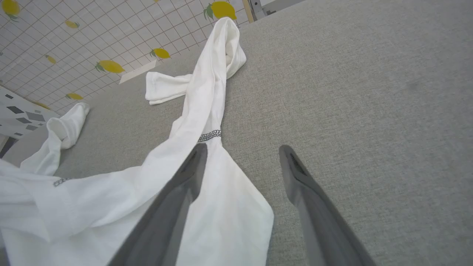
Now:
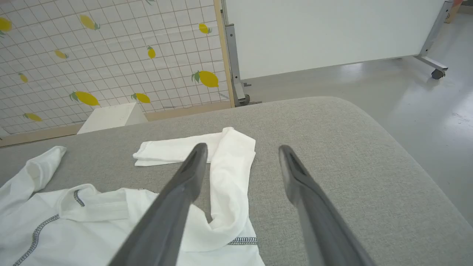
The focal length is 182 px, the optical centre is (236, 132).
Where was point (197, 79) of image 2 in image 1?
[211, 15]
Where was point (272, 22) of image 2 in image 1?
out of view
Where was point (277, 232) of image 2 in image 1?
[329, 147]
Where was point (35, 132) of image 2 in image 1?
hidden
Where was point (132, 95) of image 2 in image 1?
[150, 52]
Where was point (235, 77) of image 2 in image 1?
[254, 3]
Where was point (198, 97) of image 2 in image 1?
hidden
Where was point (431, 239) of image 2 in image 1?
out of view
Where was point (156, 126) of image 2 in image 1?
[168, 63]
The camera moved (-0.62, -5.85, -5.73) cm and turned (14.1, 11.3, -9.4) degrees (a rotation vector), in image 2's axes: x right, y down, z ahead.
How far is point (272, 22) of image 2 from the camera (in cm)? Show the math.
In image 1: out of view, so can't triangulate
Depth by eye ≈ 86.3 cm
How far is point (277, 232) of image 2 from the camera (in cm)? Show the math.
In image 1: (329, 147)
Lens distortion: small
Corrected for the turn = (329, 147) rotated by (-14.1, -11.3, 9.4) degrees = (284, 203)
Shift in y = 203 - 232 = -29 px
Pixels from centre = 203 - 132 = 71 px
Depth = (focal length · move down - pixels from centre · move ahead) / shift = (182 · (-5.85) - 71 · (-5.73)) / (-29) = (-1064.7 - (-406.83)) / (-29) = -657.87 / (-29) = 22.7 cm
